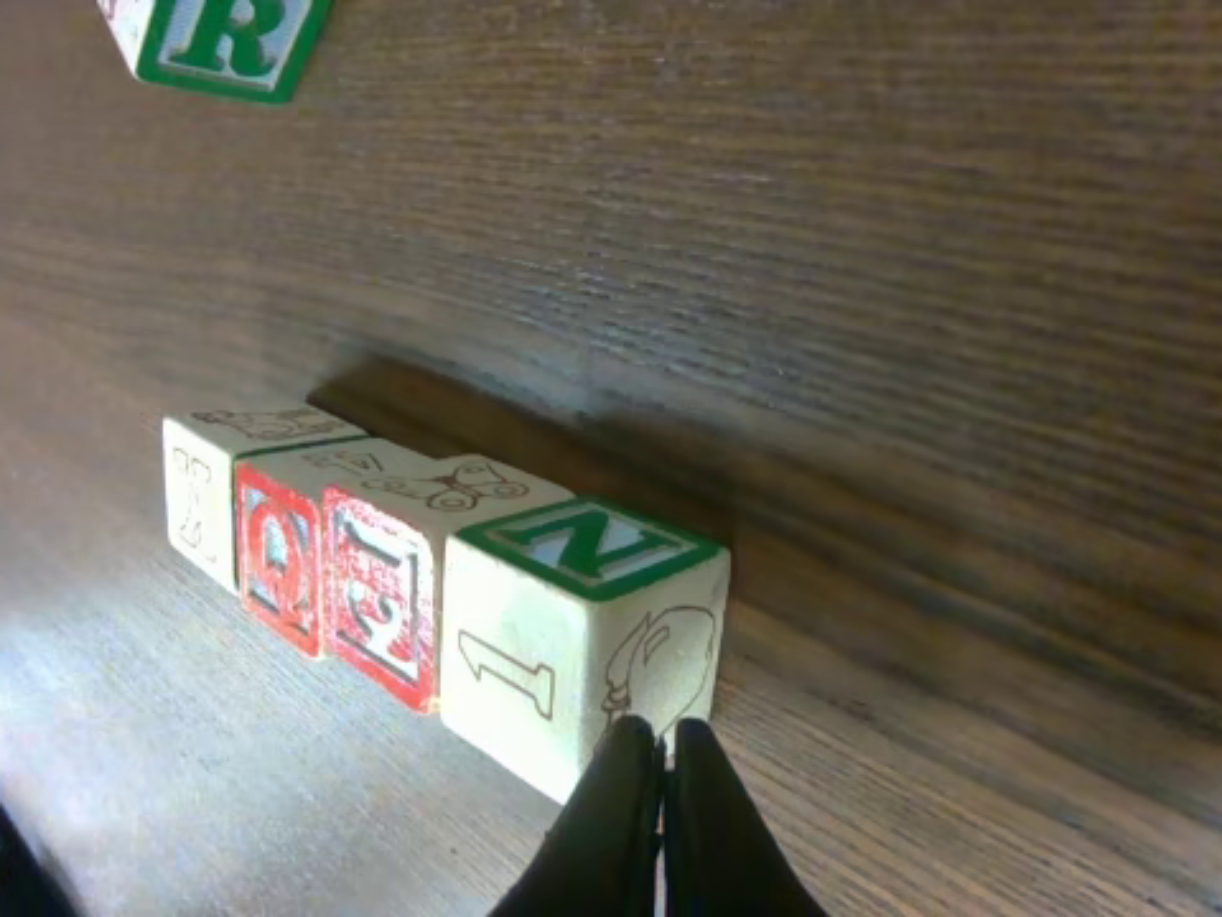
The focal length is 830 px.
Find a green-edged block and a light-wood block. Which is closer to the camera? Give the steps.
Green-edged block: at (210, 47), depth: about 15.5 cm
Light-wood block: at (589, 587), depth: about 10.2 cm
Compare the depths: 10.2 < 15.5
Answer: light-wood block
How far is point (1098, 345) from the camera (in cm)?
8.9
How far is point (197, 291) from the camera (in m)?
0.22
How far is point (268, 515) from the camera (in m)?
0.14
